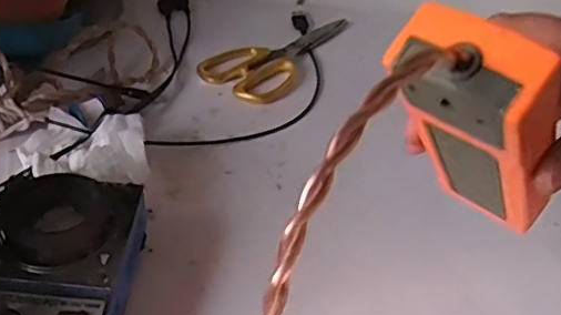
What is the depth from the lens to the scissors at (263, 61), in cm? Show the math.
Opposite edges: (196, 69), (348, 26)
True size across the line of sight ≈ 15.4 cm
Apparent size = √((348 − 196)² + (69 − 26)²) = 158 px
Focal length ≈ 630 px
Distance = focal length × true size ÷ apparent size = 630 × 15.4 ÷ 158 = 61.4 cm
